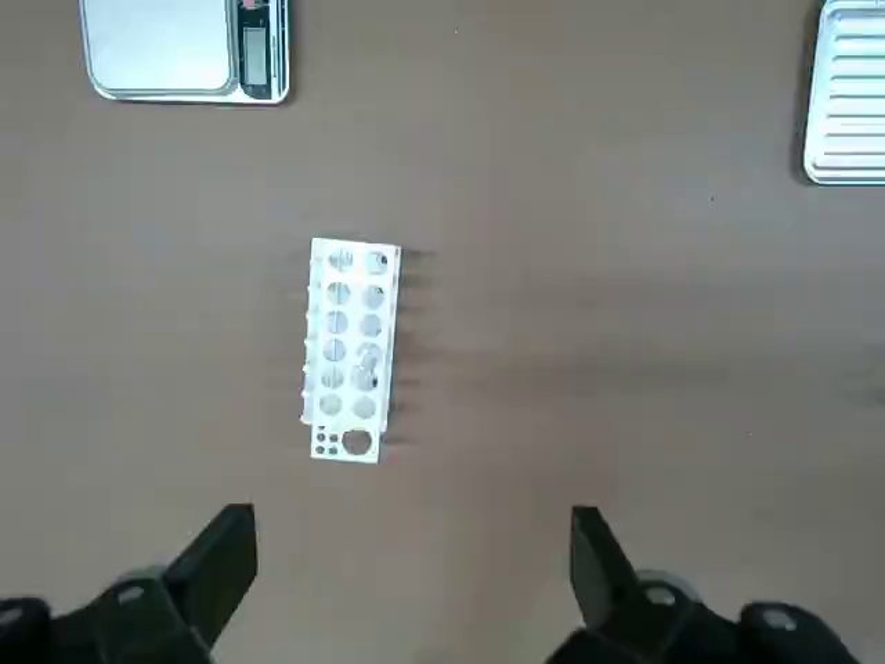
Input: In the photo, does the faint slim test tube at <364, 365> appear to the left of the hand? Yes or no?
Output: yes
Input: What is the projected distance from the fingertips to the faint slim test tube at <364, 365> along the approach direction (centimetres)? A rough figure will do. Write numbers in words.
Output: thirty-eight centimetres
